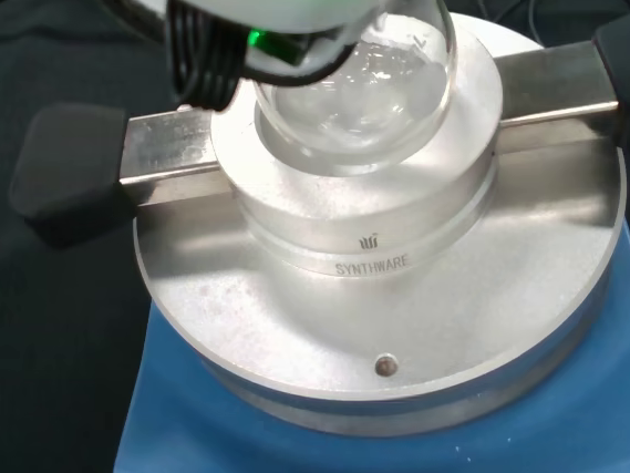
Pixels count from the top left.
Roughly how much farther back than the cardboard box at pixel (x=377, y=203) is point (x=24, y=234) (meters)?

I can't tell, because I don't see any cardboard box.

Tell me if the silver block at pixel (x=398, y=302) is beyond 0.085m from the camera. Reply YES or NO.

YES

